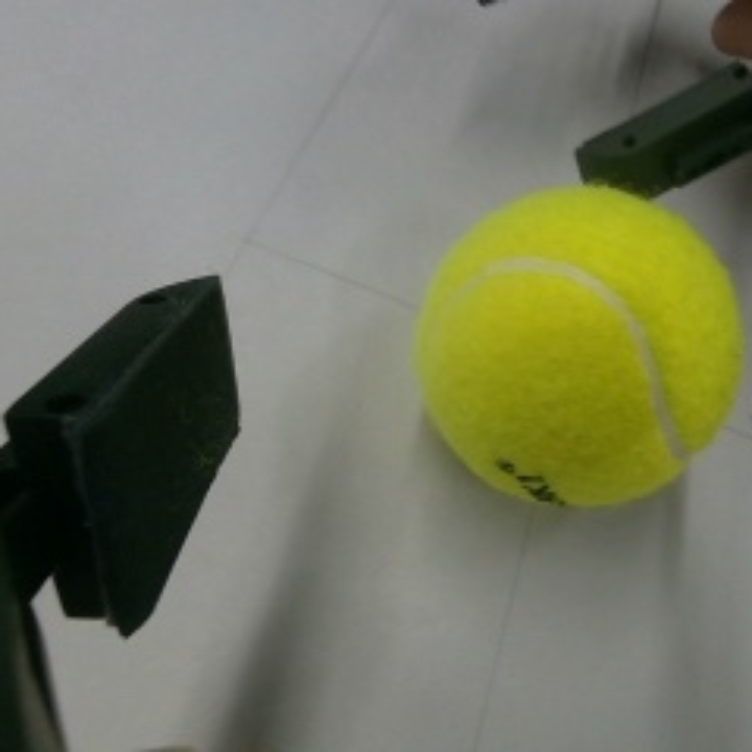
distance camera to the fuzzy yellow-green tennis ball at 578,355:
11.5 centimetres.
the fuzzy yellow-green tennis ball at 578,355 measured width:
6.2 centimetres.
